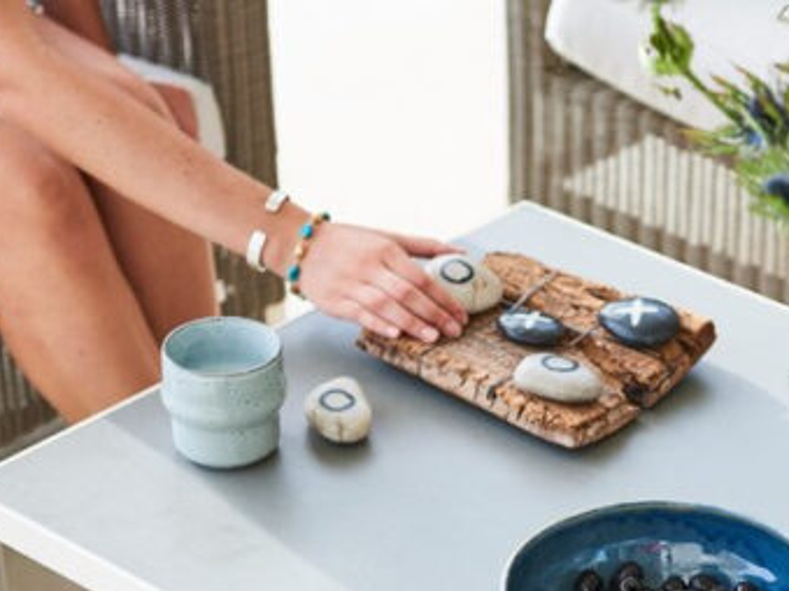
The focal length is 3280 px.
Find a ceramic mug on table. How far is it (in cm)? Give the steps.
Pixel: (224, 389)
Endpoints: (219, 317), (229, 468)
Span in pixels = √((229 − 219)² + (468 − 317)²) = 151 px
Physical span ≈ 10.5 cm
Distance from the camera = focal length × physical span / span in pixels = 3280 × 10.5 / 151 = 228.1 cm
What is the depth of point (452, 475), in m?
2.321
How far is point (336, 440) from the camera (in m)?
2.337
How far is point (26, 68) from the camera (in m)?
2.608
